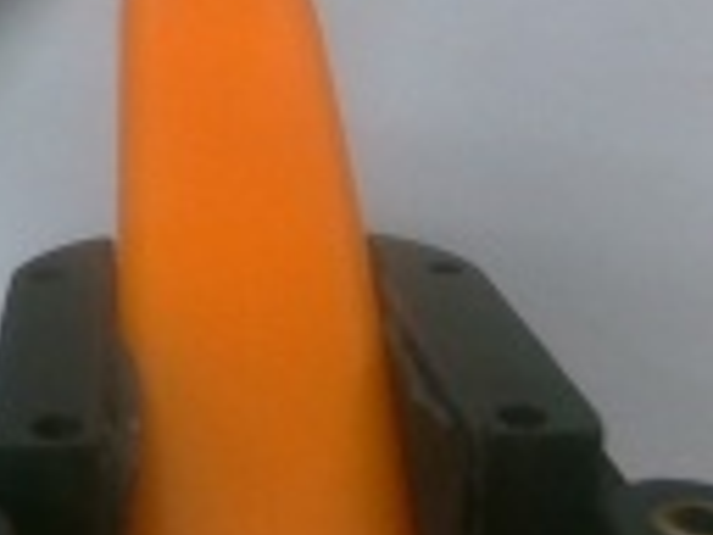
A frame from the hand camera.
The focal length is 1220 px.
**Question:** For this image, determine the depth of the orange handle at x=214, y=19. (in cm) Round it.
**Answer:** 10 cm

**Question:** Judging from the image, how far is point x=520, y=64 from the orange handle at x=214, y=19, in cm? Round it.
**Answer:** 13 cm

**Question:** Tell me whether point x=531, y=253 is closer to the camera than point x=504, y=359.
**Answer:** no

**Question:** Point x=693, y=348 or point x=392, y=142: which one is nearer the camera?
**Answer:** point x=693, y=348

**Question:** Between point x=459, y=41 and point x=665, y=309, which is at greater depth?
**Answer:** point x=459, y=41

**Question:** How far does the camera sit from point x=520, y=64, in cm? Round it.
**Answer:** 22 cm

